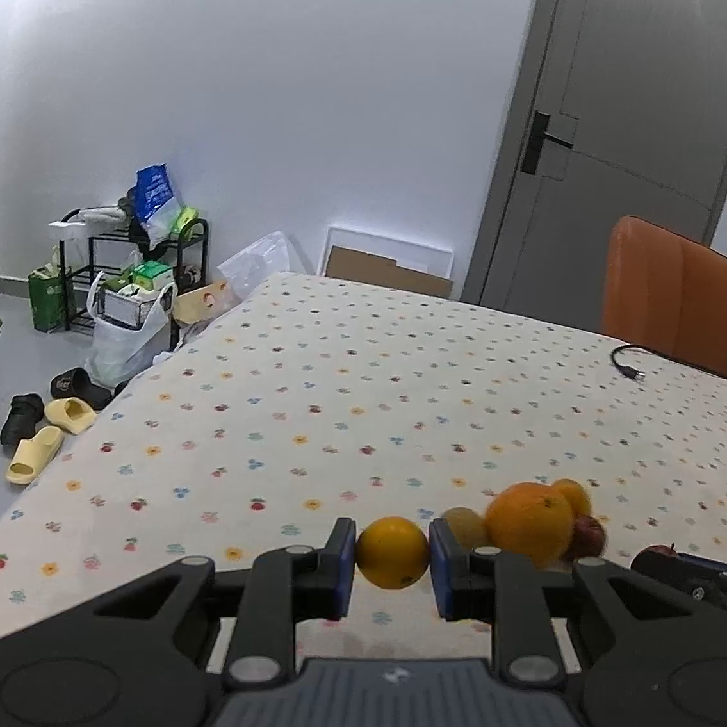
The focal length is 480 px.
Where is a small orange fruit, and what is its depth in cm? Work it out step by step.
Location: (391, 551)
Edges: (392, 516), (392, 589)
Size in the image = 589 - 516 = 73 px
True size ~ 2.1 cm
Distance from the camera = focal length * true size / size in the image = 480 * 2.1 / 73 = 13.8 cm
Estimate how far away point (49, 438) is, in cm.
111.4
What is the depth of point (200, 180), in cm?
151.2
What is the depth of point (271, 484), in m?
0.22
